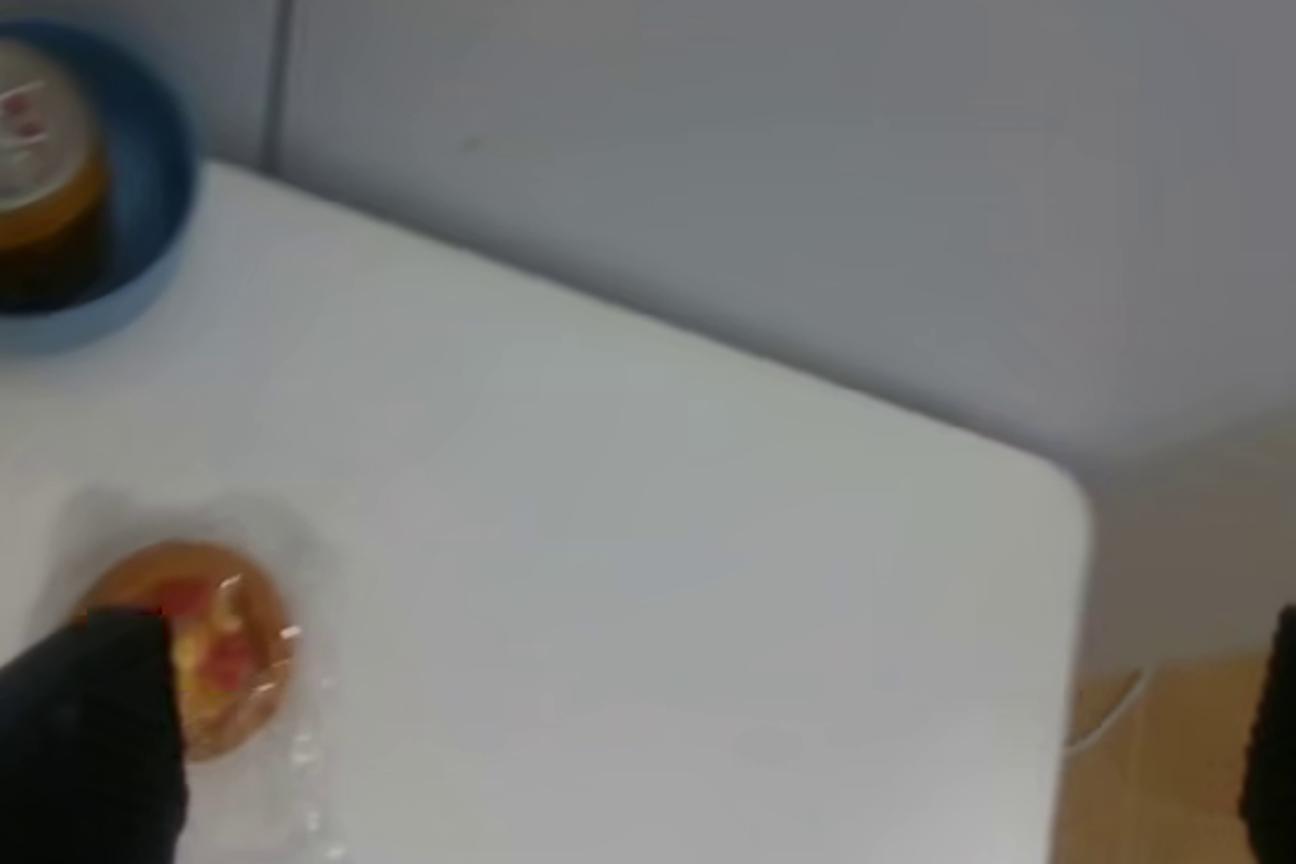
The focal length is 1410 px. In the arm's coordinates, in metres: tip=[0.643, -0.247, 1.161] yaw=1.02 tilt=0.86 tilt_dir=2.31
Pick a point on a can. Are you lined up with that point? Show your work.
Can: pixel (19, 177)
Where the gripper would land if lowered straight down: below the picture
Error right in the picture ≈ -0.124 m
Error up in the picture ≈ 0.222 m
Picture right, in the arm's axes = (cos(yaw), sin(yaw)) = (cos(1.02), sin(1.02)) = (0.523, 0.852)
Picture up, in the arm's axes = (-sin(yaw), cos(yaw)) = (-0.852, 0.523)
Move = error right * picture right + error up * picture up = -0.124 * (0.523, 0.852) + 0.222 * (-0.852, 0.523) = (-0.254, 0.010) m
Target = tip + move = (0.643, -0.247) + (-0.254, 0.010) = (0.389, -0.237) m
Length of the move = sqrt((-0.254)^2 + 0.010^2) = 0.254 m
Lined up (within 0.02 m)? 0.254 >= 0.02, so no
